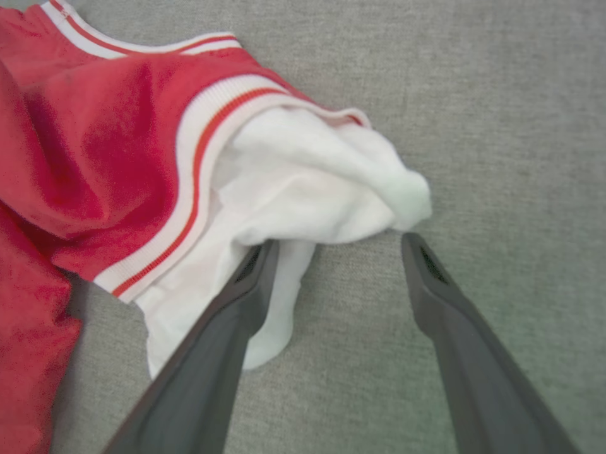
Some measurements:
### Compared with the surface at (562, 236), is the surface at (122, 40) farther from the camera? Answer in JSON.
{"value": true}

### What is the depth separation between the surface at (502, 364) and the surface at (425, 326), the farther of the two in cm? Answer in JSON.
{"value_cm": 2.3}

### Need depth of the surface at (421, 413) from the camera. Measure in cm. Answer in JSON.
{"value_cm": 10.3}

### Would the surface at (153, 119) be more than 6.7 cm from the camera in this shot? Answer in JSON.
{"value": true}

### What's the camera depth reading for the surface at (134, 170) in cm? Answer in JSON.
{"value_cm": 11.5}

